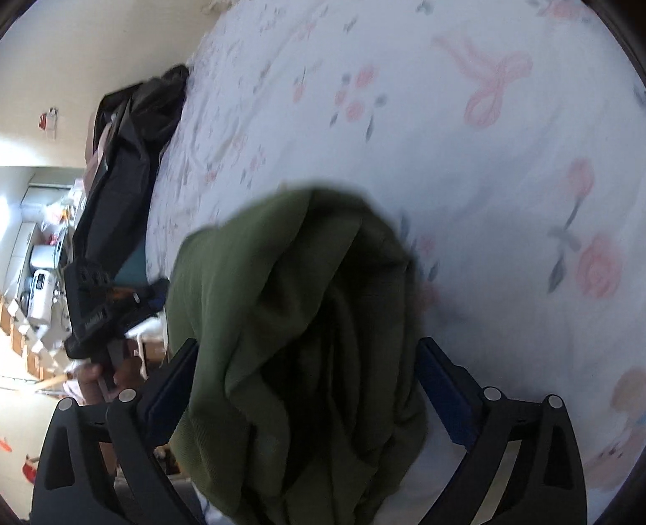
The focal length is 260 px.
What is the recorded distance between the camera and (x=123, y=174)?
1.894 ft

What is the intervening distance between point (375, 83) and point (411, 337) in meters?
0.136

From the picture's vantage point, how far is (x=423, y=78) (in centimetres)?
9.7

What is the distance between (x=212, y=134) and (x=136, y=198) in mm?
413

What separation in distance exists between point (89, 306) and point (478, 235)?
13.68 inches

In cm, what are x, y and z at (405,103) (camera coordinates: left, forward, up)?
(-4.2, 10.7, 7.9)

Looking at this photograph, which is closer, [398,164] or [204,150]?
[398,164]

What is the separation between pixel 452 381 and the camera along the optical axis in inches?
2.70

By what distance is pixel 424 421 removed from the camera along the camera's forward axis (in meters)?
0.092

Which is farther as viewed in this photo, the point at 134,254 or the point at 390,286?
the point at 134,254

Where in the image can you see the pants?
(303, 304)

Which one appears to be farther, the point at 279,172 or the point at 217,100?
the point at 217,100

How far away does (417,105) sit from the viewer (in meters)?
0.102

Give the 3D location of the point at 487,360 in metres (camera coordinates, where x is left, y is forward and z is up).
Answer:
(-0.061, 0.075, -0.035)

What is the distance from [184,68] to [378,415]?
1.382m

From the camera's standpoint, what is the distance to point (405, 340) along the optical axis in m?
0.098

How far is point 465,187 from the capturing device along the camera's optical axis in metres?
0.087

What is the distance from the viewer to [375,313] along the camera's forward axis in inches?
3.71
